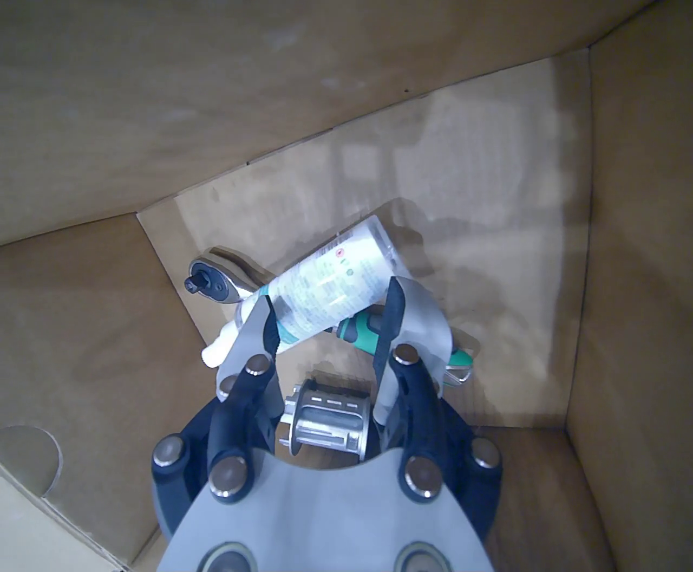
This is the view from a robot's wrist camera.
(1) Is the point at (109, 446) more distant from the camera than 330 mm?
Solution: no
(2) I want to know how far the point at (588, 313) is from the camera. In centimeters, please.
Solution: approximately 13.6 cm
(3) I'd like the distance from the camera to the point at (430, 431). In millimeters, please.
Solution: approximately 68 mm
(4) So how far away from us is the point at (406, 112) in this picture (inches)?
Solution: approximately 5.1 in
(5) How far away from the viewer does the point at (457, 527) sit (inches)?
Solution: approximately 2.3 in
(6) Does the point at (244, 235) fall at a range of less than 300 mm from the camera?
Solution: yes
